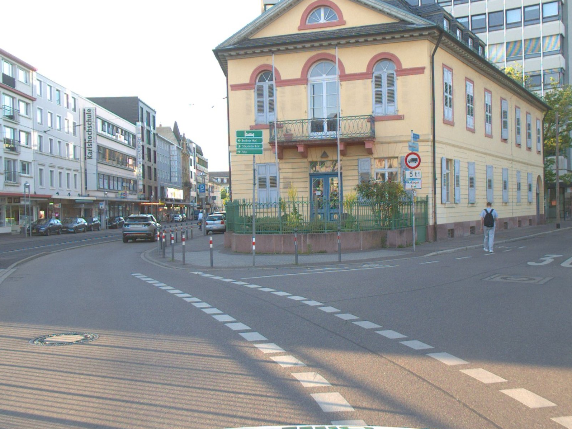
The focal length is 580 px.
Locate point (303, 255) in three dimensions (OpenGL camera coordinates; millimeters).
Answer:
(565, -1264, -18738)

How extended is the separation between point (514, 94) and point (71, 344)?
37222 millimetres

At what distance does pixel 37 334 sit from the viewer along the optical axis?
23.5ft

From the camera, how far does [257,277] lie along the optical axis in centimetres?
1349

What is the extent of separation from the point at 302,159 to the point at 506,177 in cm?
1570

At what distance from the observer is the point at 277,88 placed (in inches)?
1074

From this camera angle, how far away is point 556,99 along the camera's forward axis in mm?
48884

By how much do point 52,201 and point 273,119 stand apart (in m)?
43.7

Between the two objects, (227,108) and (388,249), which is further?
(227,108)

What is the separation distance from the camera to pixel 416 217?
79.1 feet

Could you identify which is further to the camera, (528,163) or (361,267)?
(528,163)

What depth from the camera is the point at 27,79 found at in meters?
58.3

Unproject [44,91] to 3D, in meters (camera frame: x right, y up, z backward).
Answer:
(-25.65, 12.45, -62.03)

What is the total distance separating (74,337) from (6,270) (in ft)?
34.9

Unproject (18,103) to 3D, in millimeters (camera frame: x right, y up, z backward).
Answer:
(-25660, 10133, -55930)

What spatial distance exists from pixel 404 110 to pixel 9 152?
42.2 meters

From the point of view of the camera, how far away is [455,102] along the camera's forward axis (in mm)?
28167

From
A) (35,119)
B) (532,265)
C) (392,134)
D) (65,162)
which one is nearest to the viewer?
(532,265)

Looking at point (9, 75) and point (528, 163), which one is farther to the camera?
point (9, 75)

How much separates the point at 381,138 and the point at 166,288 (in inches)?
647

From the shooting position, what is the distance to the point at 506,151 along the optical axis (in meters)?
36.3

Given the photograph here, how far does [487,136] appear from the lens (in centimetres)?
3284

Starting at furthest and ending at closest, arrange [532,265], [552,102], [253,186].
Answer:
[552,102] → [253,186] → [532,265]
